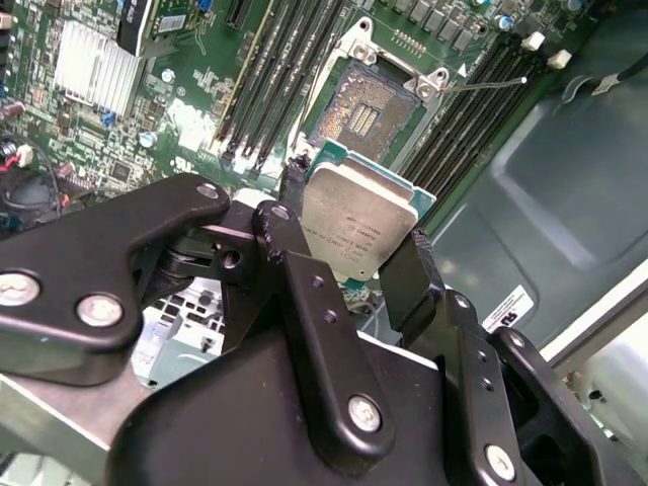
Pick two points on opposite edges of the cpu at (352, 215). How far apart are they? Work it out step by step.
Actual size ≈ 4.3 cm
Edges: (304, 187), (400, 243)
Apparent size = √((400 - 304)² + (243 - 187)²) = 111 px
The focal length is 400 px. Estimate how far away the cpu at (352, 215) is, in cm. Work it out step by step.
Depth = focal length × actual size / apparent size = 400 × 4.3 / 111 = 15.5 cm
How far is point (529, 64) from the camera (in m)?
0.241
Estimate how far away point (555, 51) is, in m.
0.225
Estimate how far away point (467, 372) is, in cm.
8.8
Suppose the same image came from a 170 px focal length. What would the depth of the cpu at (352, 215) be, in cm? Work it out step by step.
Depth = focal length × actual size / apparent size = 170 × 4.3 / 111 = 6.6 cm
